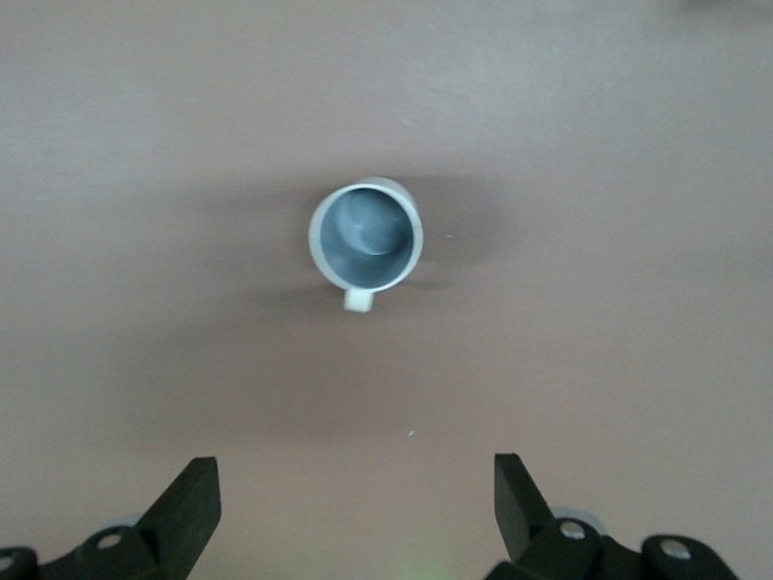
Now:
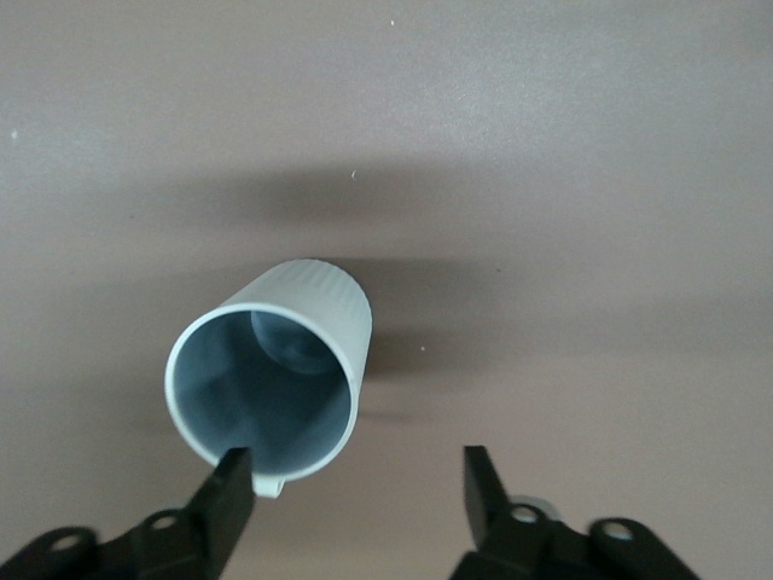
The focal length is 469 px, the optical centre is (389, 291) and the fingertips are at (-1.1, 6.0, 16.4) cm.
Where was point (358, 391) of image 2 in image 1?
[420, 235]
